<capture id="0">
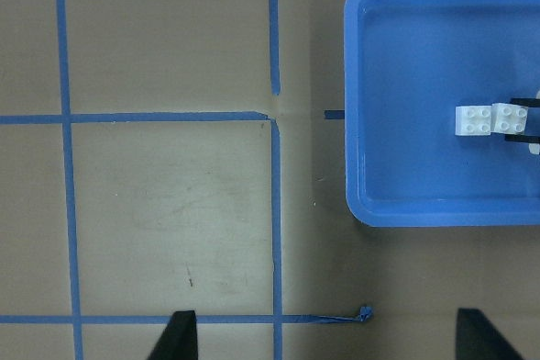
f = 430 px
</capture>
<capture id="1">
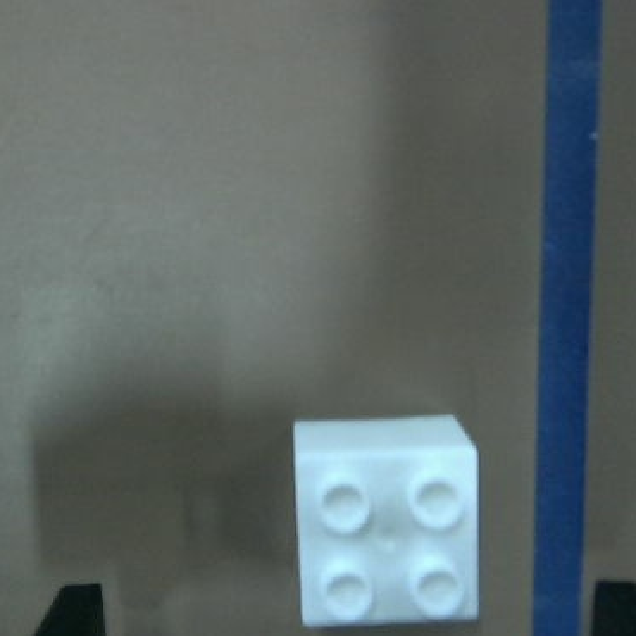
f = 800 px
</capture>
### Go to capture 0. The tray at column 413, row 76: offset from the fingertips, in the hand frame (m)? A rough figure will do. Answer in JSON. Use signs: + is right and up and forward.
{"right_m": 0.12, "up_m": 0.12, "forward_m": 0.34}

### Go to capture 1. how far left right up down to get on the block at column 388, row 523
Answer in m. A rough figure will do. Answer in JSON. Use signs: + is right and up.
{"right_m": 0.01, "up_m": 0.02}

